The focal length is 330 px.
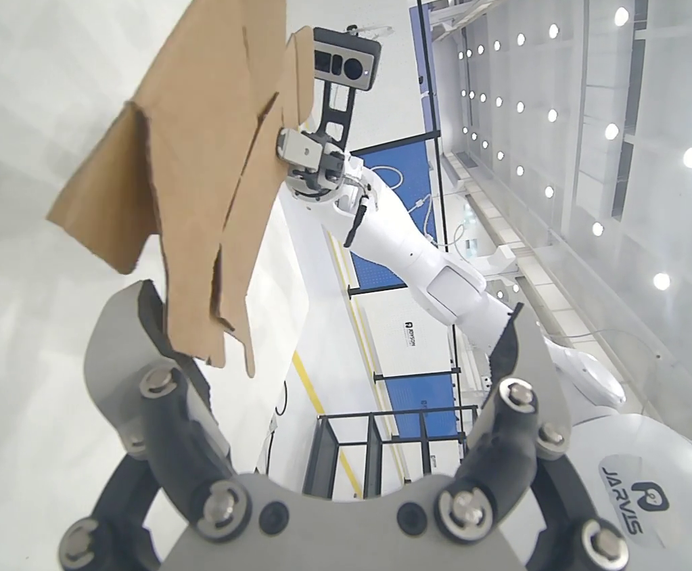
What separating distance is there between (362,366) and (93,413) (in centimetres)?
365.6

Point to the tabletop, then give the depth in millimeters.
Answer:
(1, 131), 195 millimeters

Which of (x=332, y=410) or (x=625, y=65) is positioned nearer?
(x=332, y=410)

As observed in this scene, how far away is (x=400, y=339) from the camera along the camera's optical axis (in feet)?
13.185

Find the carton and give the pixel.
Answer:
[205,184]

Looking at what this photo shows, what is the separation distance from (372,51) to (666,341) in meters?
4.551

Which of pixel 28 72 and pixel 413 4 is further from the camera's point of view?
pixel 413 4

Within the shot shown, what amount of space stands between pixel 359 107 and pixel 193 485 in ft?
10.328

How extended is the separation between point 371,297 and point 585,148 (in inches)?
133.60

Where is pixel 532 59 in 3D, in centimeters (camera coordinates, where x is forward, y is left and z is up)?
(461.9, -275.0, 334.7)

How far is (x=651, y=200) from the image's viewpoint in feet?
10.506

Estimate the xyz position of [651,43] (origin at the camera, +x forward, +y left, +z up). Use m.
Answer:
(2.812, -2.928, 2.321)

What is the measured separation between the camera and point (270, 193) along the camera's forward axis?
23.0 centimetres

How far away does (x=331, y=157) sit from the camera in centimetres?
27.3

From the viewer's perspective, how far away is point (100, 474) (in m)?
0.233

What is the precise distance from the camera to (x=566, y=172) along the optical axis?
14.596ft

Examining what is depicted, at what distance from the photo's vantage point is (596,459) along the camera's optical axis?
0.363m

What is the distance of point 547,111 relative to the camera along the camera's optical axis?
4.563m
